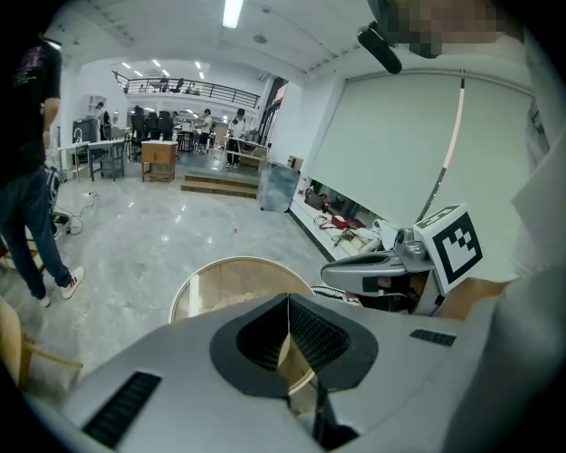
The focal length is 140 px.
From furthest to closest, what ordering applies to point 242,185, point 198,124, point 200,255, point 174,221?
point 198,124 → point 242,185 → point 174,221 → point 200,255

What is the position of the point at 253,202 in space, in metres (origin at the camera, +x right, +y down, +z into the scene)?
(-0.552, -0.445, 2.484)

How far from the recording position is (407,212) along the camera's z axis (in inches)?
40.99

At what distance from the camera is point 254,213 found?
2131 mm

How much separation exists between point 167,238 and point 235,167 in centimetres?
291.6

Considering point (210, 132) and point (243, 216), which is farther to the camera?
point (210, 132)

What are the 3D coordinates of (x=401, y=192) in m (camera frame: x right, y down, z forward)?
(1.168, -0.338, 1.078)

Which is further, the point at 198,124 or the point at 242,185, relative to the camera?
the point at 198,124

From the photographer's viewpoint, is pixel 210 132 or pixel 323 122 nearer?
pixel 323 122

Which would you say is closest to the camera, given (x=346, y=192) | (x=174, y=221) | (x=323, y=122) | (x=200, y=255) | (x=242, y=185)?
(x=200, y=255)

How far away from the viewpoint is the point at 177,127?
10.937ft

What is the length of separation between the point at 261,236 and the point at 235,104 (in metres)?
7.16

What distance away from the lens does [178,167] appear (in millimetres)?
2351

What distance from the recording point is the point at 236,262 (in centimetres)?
65.6

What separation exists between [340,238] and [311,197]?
0.83 metres

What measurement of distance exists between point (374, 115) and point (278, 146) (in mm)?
2235

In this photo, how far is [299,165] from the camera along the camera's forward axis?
2238mm

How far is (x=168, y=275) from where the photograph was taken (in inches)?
33.04

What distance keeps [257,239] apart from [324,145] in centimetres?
177.1

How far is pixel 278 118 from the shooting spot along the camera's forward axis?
3.12 metres

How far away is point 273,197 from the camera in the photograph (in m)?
2.26

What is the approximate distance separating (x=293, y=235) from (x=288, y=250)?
0.39 meters

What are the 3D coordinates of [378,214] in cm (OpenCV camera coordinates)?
(102.8, -13.4, 130.4)
